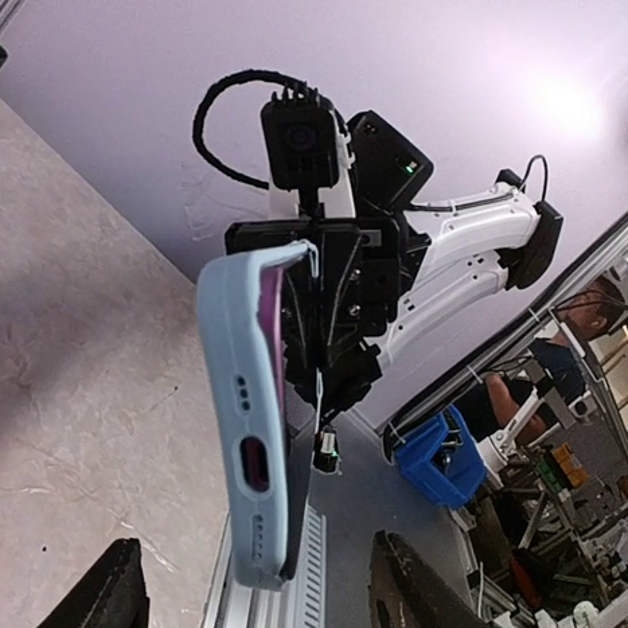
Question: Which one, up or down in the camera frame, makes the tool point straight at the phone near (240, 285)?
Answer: Up.

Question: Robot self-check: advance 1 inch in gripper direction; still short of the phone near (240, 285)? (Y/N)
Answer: N.

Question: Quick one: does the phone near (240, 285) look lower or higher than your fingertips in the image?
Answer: Higher.

